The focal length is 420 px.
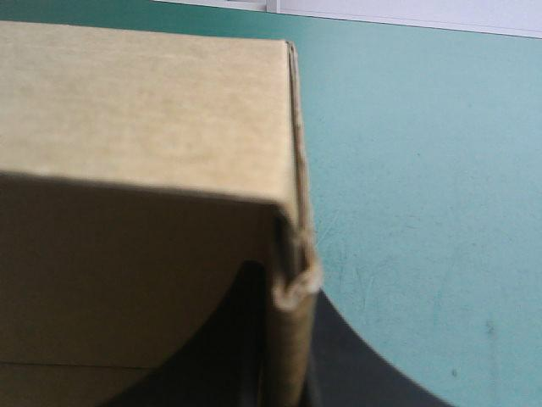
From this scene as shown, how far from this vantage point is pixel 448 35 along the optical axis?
16.71 inches

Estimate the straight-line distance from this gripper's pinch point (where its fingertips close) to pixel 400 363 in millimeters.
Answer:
140

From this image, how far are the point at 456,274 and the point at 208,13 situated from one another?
0.35m

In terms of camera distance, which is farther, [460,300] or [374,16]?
[374,16]

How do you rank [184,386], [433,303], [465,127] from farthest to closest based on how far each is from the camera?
1. [465,127]
2. [433,303]
3. [184,386]

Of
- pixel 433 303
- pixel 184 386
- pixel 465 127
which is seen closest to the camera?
pixel 184 386

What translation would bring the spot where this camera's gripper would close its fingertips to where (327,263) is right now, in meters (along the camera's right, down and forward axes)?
(0.035, 0.018, 0.141)

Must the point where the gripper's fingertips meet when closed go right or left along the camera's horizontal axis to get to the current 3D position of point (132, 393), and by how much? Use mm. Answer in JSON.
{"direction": "left", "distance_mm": 21}

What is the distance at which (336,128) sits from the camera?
1.116ft

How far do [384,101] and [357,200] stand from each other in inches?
4.44

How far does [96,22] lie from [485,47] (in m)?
0.39

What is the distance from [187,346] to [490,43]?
0.44 meters

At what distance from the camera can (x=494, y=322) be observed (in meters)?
0.24

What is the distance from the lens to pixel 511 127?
1.117 ft

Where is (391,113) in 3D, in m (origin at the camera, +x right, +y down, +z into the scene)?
(0.102, -0.059, 0.352)

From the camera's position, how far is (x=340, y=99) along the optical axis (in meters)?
0.36

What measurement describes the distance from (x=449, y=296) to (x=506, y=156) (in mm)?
134

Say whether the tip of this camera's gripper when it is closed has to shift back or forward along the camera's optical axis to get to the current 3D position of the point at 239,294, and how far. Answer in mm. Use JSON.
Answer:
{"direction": "back", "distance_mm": 25}

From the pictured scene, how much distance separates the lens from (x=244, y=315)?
0.09 m

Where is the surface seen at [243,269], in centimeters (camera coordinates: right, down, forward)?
(-0.7, 2.3, 11.3)

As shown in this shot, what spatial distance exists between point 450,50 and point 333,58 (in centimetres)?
11.5

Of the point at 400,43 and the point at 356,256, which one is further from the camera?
the point at 400,43

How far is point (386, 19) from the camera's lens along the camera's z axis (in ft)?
1.45

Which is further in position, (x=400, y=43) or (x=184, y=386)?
(x=400, y=43)

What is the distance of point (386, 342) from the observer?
9.15 inches

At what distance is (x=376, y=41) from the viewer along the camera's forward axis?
416 millimetres

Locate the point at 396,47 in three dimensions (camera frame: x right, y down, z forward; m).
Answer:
(0.124, -0.133, 0.411)
